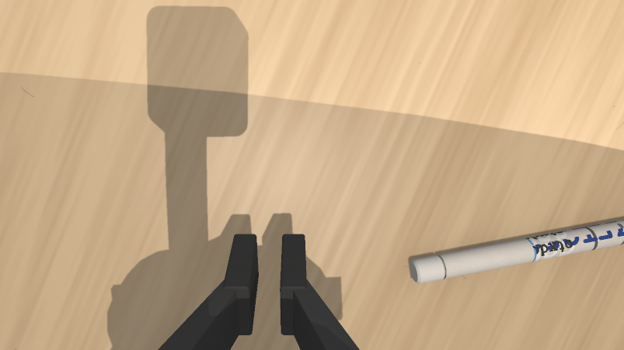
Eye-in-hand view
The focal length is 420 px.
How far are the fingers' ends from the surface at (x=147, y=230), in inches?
2.5 in
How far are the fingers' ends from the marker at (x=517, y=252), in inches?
4.7 in
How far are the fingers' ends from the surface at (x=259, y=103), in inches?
2.8 in
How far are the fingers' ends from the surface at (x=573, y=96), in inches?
6.6 in
